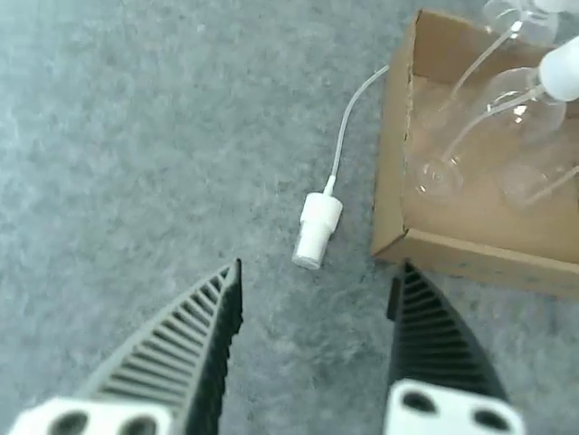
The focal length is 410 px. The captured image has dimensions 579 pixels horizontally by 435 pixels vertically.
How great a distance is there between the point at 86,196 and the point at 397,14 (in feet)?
0.875

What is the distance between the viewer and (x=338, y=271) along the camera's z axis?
246mm

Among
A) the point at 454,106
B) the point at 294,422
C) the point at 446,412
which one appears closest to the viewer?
the point at 446,412

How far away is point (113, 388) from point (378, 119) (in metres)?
0.254

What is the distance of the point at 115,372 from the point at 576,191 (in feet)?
1.036

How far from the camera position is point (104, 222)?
23.7 cm

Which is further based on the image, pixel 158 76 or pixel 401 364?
pixel 158 76

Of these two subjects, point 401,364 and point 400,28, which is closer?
point 401,364

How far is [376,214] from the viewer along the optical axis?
26.0cm

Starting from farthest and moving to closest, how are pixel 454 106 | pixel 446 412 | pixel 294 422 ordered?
pixel 454 106 → pixel 294 422 → pixel 446 412

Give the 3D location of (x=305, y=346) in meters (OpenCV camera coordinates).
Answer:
(0.009, 0.070, 0.228)

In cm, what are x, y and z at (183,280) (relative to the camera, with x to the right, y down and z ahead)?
(-6.0, 3.4, 23.1)

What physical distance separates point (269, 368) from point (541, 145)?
23.5 cm

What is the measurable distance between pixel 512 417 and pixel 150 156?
0.234 meters

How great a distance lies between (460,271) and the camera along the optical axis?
244 millimetres

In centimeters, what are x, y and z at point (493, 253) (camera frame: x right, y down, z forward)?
(10.5, 1.7, 20.9)

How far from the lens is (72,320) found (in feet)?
0.729

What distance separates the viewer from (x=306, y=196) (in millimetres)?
260

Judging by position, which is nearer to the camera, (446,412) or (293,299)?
(446,412)

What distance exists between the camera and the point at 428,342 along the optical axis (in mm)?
94

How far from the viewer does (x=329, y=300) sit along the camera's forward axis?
0.785ft

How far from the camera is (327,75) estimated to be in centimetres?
29.4
